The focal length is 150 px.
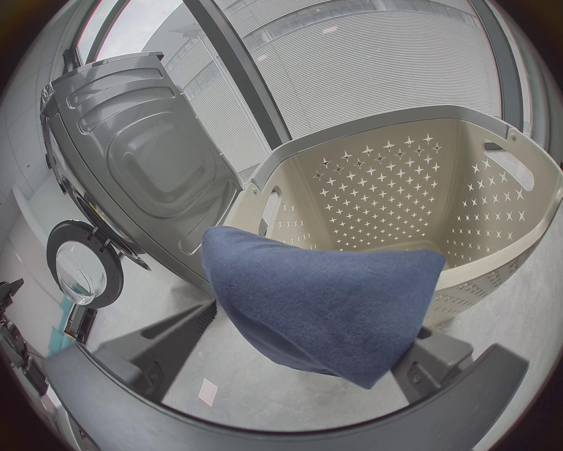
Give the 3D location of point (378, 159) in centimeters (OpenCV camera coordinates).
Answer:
(17.7, -12.0, 23.7)

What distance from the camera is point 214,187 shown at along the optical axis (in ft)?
1.47

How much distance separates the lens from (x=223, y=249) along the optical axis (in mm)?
93

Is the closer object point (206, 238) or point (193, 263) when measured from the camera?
point (206, 238)

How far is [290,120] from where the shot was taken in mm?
708

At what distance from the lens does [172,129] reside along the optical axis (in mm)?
321

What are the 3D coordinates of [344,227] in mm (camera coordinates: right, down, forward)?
(157, 7, 367)

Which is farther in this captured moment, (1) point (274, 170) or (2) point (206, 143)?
(2) point (206, 143)

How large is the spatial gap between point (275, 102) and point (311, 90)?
19.2 cm

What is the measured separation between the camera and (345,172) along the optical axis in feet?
0.88

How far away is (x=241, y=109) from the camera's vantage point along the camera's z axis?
69.1cm

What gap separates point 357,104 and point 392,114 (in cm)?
59.1

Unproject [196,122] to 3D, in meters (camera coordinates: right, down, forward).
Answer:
(-0.274, -0.325, 0.391)

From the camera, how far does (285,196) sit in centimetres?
26.3

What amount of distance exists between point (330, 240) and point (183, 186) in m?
0.42

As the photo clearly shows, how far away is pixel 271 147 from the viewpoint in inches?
27.28

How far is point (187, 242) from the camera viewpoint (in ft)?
1.13

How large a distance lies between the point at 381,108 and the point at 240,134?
2.537 feet

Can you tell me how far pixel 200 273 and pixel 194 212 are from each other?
0.17 m

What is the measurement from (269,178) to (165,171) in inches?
11.23

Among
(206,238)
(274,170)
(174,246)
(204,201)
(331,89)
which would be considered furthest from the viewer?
(331,89)

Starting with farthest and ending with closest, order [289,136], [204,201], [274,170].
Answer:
1. [289,136]
2. [204,201]
3. [274,170]

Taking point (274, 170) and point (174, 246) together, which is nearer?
point (274, 170)
